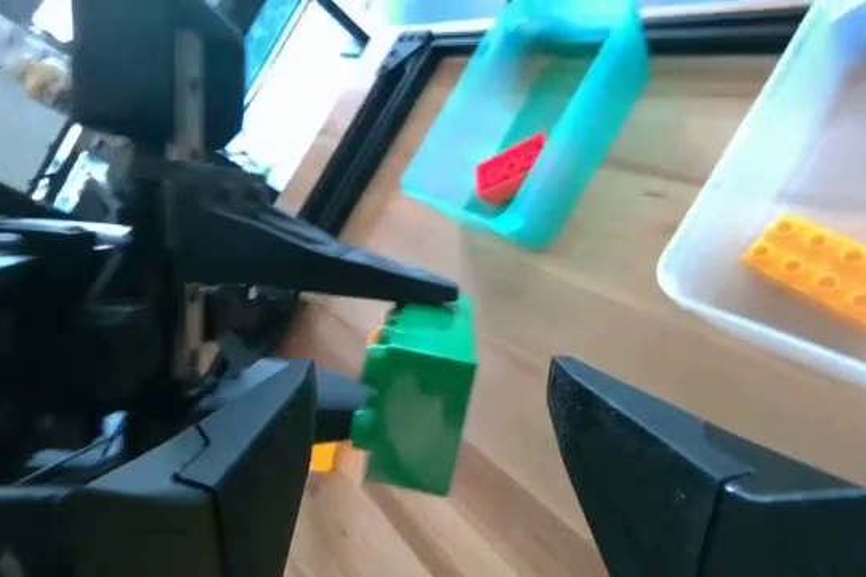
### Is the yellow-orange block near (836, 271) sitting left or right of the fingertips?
I'm going with right.

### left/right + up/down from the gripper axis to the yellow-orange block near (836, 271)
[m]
Move the gripper 0.201 meters right and 0.022 meters down.

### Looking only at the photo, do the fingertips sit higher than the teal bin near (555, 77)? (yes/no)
No.

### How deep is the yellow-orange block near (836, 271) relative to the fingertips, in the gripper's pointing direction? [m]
0.137 meters or so.

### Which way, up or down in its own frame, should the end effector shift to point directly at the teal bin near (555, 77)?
To aim directly at the teal bin near (555, 77), the end effector must shift, in its own frame, up.

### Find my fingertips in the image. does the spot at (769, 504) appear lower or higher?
The spot at (769, 504) is lower in the image.

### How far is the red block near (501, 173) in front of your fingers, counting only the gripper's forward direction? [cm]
Around 33.0 centimeters to go.

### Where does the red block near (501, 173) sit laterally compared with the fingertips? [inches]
About 3.1 inches right, I think.

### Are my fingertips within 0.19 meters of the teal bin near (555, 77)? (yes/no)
No

